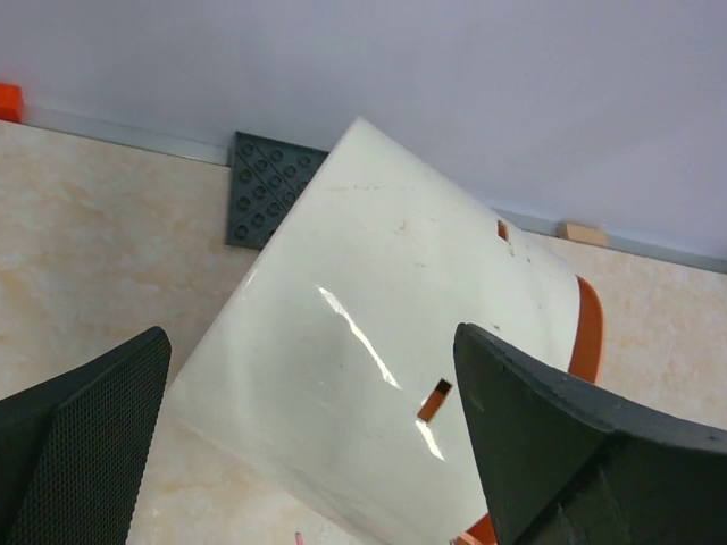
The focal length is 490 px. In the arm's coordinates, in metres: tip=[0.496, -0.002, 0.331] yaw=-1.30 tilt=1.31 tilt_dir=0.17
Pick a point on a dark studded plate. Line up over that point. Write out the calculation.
Dark studded plate: at (270, 187)
Where the gripper would land: (239, 393)
Offset right in the picture ≈ 0.060 m
Offset up in the picture ≈ 0.249 m
Picture right, in the arm's axes = (cos(yaw), sin(yaw)) = (cos(-1.30), sin(-1.30)) = (0.267, -0.964)
Picture up, in the arm's axes = (-sin(yaw), cos(yaw)) = (0.964, 0.267)
Move = offset right × picture right + offset up × picture up = 0.060 × (0.267, -0.964) + 0.249 × (0.964, 0.267) = (0.256, 0.009) m
Goal = tip + move = (0.496, -0.002) + (0.256, 0.009) = (0.752, 0.007) m
Length of the move = √(0.256² + 0.009²) = 0.256 m
Lined up already (within 0.02 m)? 0.256 ≥ 0.02, so no
